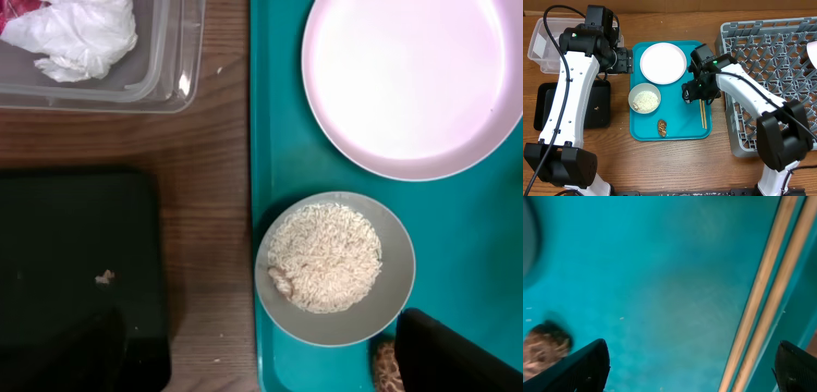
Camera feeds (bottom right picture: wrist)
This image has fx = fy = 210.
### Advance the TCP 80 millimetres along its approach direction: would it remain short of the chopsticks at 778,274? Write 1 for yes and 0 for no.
0

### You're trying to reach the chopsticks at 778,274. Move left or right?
Right.

